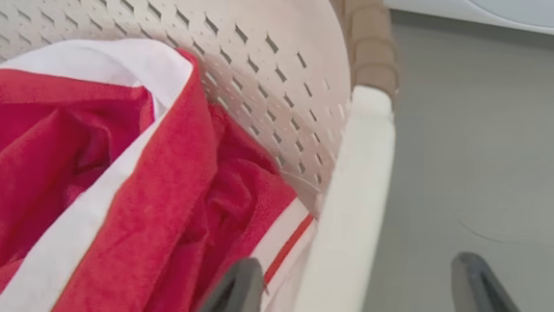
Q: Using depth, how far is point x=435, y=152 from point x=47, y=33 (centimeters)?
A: My estimate is 20 cm.
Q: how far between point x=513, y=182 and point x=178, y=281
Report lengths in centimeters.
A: That's roughly 19 cm.
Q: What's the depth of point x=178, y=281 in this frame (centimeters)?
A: Roughly 15 cm.
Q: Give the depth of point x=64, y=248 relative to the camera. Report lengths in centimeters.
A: Somewhere near 14 cm.
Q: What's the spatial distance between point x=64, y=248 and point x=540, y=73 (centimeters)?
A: Somewhere around 27 cm.
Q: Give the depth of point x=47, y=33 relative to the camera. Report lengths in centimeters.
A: About 22 cm.
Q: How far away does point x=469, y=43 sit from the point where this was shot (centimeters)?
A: Roughly 30 cm.
